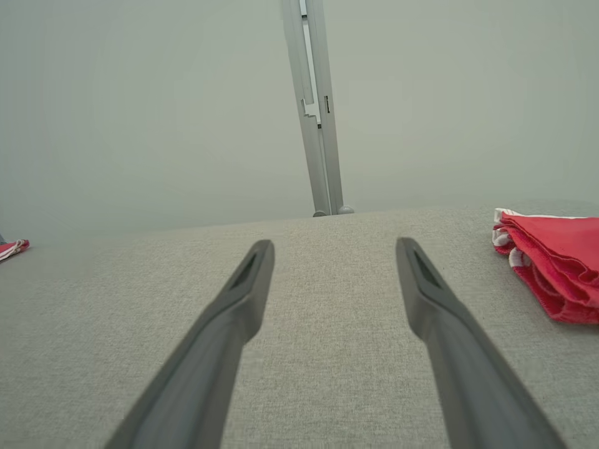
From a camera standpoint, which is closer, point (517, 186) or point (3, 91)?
point (517, 186)

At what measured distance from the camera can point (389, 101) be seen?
2.090 feet

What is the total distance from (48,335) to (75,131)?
0.634 metres

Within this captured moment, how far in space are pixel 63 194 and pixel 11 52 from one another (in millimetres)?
346

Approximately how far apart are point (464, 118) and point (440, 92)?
7.7cm

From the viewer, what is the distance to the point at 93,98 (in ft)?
2.362

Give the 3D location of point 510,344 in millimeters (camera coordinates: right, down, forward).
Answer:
(158, 90, 217)

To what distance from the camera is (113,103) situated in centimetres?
72.0

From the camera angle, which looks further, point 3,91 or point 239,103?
point 3,91

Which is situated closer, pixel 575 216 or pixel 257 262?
pixel 257 262

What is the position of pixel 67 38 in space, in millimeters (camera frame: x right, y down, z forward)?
(-495, -398, 665)

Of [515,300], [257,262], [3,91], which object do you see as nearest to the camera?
[257,262]

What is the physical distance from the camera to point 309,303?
28.9 cm

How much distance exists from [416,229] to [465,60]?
0.423 meters

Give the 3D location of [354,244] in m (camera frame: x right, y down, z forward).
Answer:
(0.066, 0.024, 0.372)

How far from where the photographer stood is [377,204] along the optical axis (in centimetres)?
75.2

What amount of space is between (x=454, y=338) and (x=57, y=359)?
0.344 meters

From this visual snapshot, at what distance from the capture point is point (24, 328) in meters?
0.330

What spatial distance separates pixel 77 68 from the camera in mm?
693

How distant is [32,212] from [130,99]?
1.624 ft

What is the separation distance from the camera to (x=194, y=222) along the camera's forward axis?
2.760ft

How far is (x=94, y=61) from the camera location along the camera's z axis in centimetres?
68.1

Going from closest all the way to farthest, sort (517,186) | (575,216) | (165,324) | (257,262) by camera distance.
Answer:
(257,262) < (165,324) < (575,216) < (517,186)
